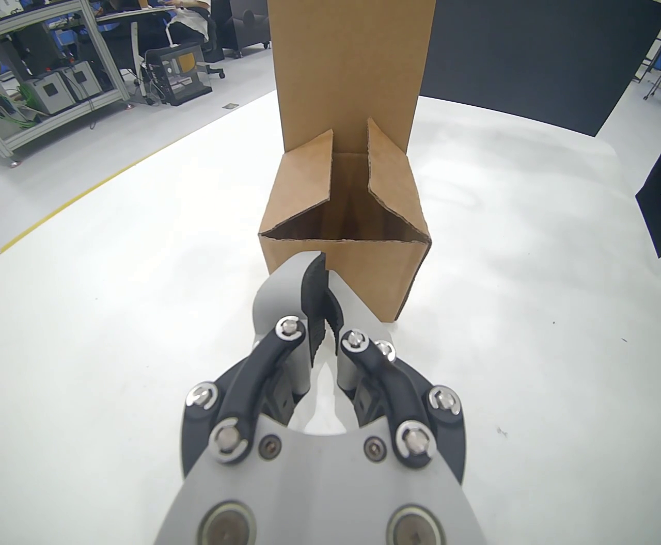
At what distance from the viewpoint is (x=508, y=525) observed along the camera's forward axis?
107 mm

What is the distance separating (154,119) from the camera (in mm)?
2051

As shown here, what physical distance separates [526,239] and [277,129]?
35.9 cm

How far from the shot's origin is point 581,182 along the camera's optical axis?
10.91 inches

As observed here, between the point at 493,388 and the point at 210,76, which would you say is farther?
the point at 210,76

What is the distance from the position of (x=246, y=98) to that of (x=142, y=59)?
1024 mm

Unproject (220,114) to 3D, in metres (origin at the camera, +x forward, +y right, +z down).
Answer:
(2.081, -0.881, -1.400)

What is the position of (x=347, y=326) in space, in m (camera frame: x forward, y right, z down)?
(0.091, 0.009, 0.019)

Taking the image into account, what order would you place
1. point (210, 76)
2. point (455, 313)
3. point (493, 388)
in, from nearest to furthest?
point (493, 388)
point (455, 313)
point (210, 76)

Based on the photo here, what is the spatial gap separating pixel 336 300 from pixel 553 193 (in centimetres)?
32.1

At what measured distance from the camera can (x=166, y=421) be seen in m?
0.143

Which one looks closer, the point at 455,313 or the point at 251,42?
the point at 455,313

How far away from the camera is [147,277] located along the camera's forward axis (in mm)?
212

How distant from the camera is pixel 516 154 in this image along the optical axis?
31.7cm

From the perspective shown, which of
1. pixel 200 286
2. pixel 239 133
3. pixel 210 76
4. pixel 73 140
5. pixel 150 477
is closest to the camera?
pixel 150 477

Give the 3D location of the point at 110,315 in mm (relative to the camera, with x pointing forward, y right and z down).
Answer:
(189, -170, 32)

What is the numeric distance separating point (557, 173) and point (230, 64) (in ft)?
13.850

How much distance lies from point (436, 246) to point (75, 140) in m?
2.975

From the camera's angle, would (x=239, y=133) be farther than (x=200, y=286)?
Yes

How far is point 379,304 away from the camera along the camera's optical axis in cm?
15.5

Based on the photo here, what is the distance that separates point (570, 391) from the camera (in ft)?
0.468

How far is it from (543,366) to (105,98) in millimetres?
3350

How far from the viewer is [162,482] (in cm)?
12.3
